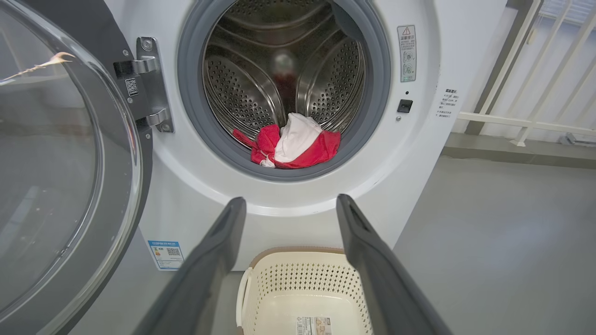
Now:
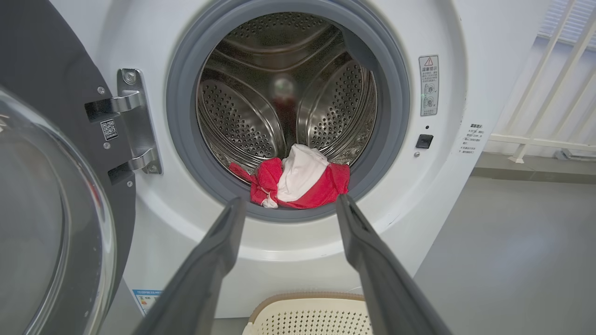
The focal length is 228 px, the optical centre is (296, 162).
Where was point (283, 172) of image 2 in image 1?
[281, 138]
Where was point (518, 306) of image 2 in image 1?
[503, 274]
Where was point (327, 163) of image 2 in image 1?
[320, 130]
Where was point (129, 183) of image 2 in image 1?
[147, 135]
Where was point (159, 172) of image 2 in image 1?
[171, 131]
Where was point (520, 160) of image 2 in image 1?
[522, 143]
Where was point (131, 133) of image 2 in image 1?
[148, 93]
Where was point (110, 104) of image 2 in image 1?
[132, 67]
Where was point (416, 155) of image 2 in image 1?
[398, 119]
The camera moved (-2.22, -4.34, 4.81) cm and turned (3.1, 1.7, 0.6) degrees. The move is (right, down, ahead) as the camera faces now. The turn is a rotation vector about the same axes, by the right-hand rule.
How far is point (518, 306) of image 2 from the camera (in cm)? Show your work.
Same point in image 1: (503, 274)
Lens distortion: too large to triangulate
Estimated depth ≈ 58.0 cm
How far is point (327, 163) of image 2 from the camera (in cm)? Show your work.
Same point in image 1: (320, 130)
Lens distortion: small
With the camera's turn undone = (320, 130) rotated by (-3.1, -1.7, -0.6) degrees = (313, 142)
Shift in y = 142 - 163 = -21 px
Pixels from centre = 142 - 162 = -20 px
Depth = (focal length * move down - pixels from centre * move ahead) / shift = (228 * (-4.34) - (-20) * 4.81) / (-21) = (-989.52 - (-96.2)) / (-21) = -893.32 / (-21) = 42.5 cm
